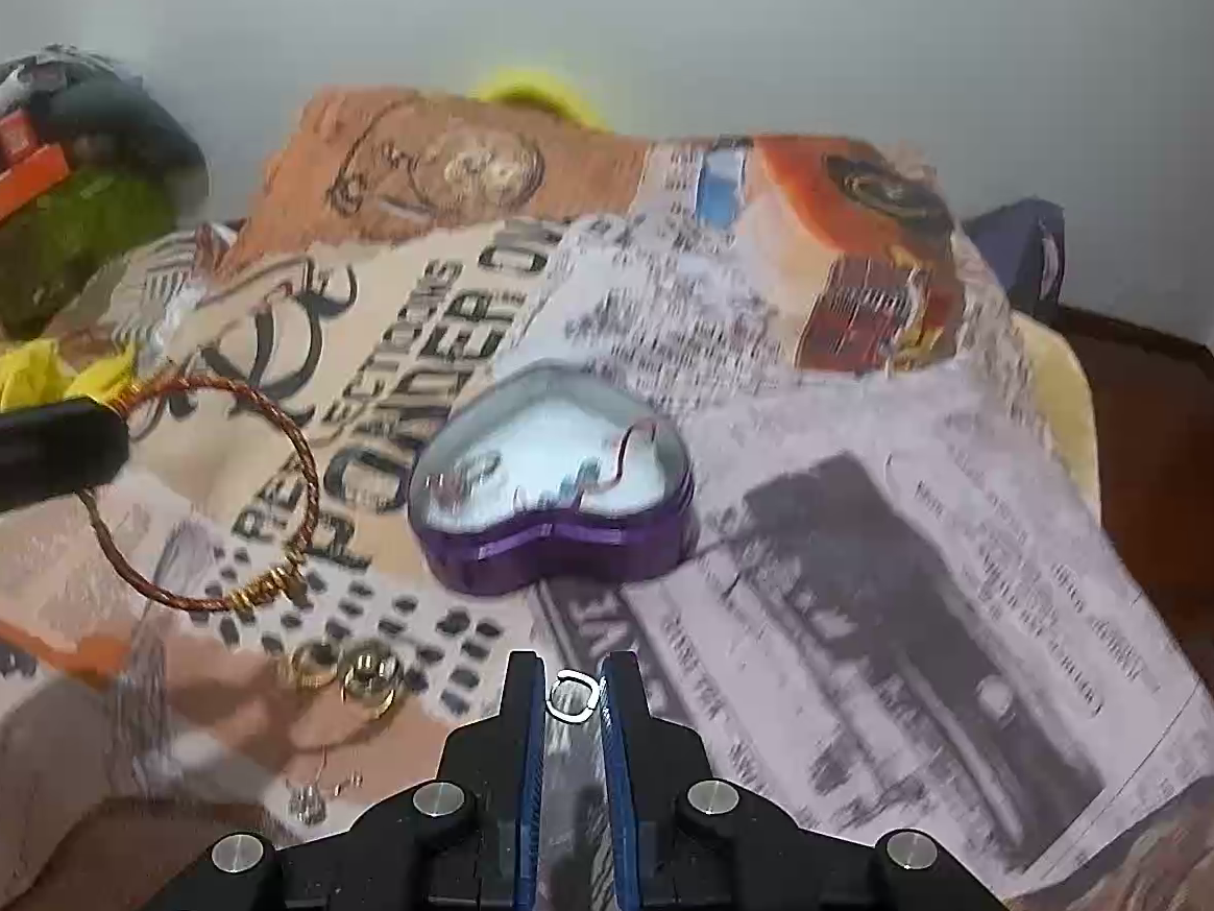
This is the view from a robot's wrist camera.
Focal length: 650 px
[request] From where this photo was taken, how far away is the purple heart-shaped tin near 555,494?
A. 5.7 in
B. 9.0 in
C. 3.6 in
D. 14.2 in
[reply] B. 9.0 in
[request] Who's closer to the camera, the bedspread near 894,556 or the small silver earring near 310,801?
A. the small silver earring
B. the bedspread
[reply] A. the small silver earring
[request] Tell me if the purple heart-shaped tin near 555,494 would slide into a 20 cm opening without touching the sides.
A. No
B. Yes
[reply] B. Yes
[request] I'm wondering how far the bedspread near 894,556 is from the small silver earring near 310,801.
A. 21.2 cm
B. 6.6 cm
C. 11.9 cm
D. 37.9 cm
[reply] A. 21.2 cm
